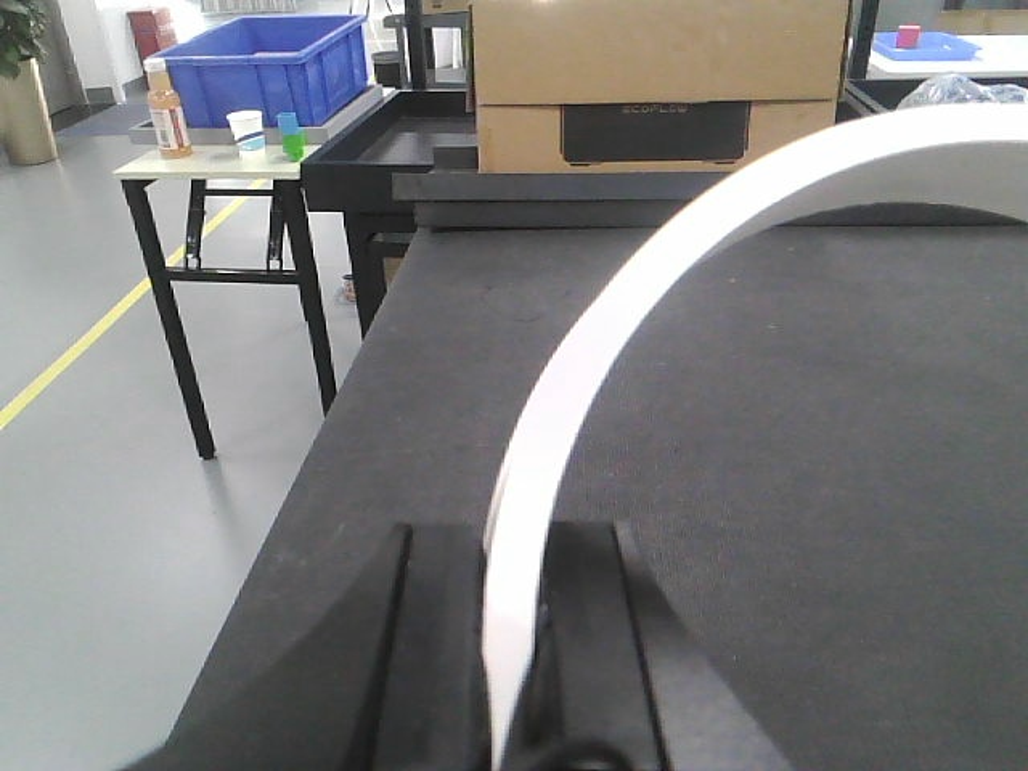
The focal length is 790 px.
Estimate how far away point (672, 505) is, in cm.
59.4
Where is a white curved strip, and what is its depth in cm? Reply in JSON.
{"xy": [958, 153], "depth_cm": 11.9}
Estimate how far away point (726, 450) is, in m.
0.65
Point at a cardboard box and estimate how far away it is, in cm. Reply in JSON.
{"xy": [741, 76], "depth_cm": 101.7}
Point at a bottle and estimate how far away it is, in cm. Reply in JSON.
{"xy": [166, 105], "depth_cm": 165.7}
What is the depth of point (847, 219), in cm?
103.2
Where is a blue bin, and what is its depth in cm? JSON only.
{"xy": [301, 65], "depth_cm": 170.7}
